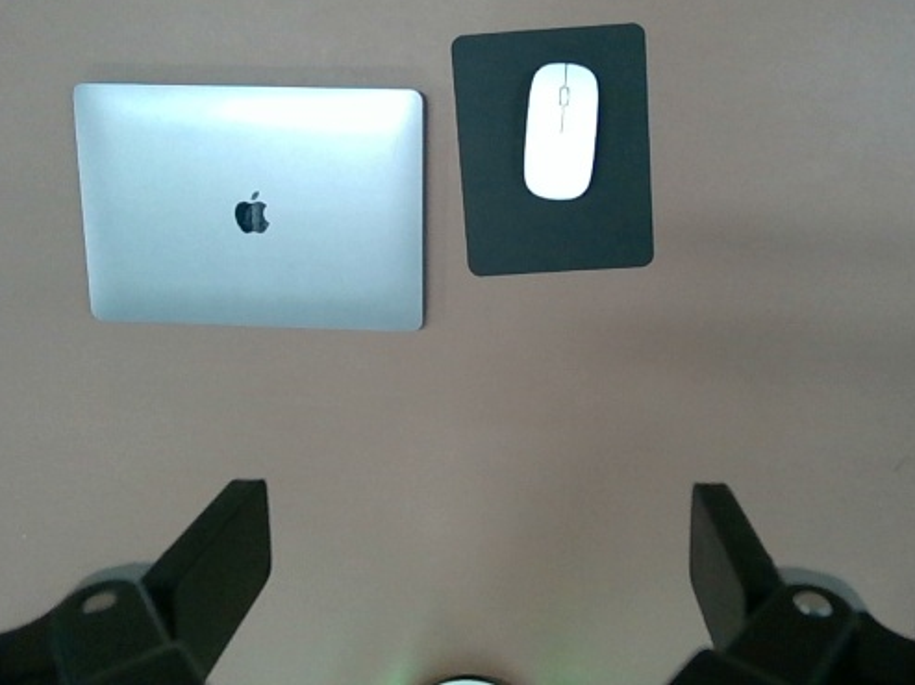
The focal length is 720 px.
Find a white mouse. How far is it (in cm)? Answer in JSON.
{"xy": [562, 106], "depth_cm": 59.3}
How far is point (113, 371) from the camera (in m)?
0.664
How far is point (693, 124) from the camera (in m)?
0.616
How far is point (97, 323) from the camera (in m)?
0.656
